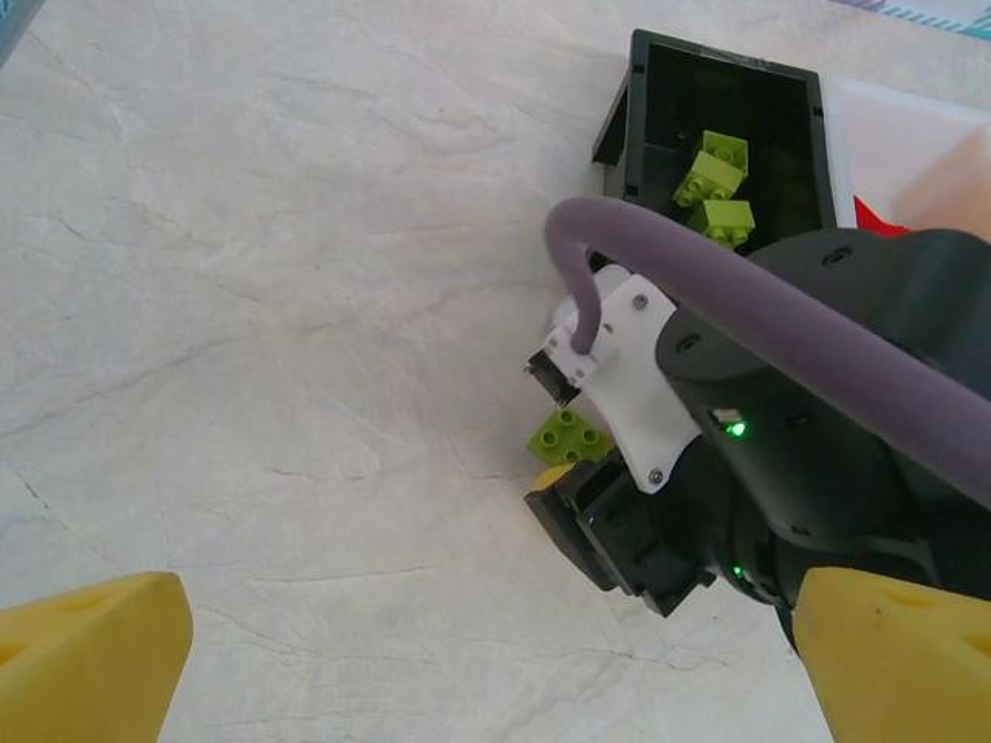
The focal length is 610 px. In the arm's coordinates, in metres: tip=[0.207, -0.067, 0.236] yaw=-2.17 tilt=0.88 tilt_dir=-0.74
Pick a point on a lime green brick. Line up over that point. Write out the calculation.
Lime green brick: pixel (728, 223)
Going straight down, the gripper lands at: (409, 629)
Gap right in the picture ≈ 0.182 m
Gap up in the picture ≈ 0.231 m
Picture right, in the arm's axes = (cos(yaw), sin(yaw)) = (cos(-2.17), sin(-2.17)) = (-0.564, -0.826)
Picture up, in the arm's axes = (-sin(yaw), cos(yaw)) = (0.826, -0.564)
Move = gap right × picture right + gap up × picture up = 0.182 × (-0.564, -0.826) + 0.231 × (0.826, -0.564) = (0.088, -0.281) m
Target = tip + move = (0.207, -0.067) + (0.088, -0.281) = (0.295, -0.348) m
Length of the move = √(0.088² + (-0.281)²) = 0.294 m
Lined up before moving (within 0.02 m)? 0.294 ≥ 0.02, so no
